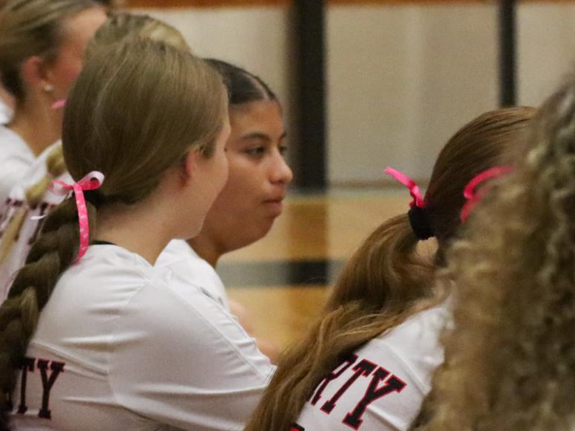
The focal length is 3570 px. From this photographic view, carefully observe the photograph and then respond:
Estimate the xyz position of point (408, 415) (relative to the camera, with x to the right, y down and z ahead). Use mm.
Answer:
(105, 173, 3093)

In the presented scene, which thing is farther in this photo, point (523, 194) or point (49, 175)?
point (49, 175)

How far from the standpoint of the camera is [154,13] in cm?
1690

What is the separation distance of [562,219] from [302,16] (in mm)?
14731

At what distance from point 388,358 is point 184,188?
105cm

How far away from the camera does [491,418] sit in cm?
220

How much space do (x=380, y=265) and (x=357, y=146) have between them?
13637mm

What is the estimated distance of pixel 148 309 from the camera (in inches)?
155

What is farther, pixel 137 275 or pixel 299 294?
pixel 299 294

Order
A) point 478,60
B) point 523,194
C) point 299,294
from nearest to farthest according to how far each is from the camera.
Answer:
point 523,194 < point 299,294 < point 478,60

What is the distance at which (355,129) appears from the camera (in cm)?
1710

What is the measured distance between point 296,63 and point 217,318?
514 inches

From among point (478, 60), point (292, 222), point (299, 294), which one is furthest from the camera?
point (478, 60)

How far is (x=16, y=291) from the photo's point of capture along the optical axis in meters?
4.08

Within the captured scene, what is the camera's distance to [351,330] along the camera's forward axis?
330 cm

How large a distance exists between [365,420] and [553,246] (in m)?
1.00

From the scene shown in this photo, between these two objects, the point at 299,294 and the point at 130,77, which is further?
the point at 299,294

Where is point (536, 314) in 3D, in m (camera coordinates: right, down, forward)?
(0.15, 0.06, 2.16)

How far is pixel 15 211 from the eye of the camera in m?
5.55

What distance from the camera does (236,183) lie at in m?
5.07

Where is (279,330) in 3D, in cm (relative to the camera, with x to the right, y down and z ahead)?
(-2, 30, 937)

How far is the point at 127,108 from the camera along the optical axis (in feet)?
13.5

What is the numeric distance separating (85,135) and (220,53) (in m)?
13.0
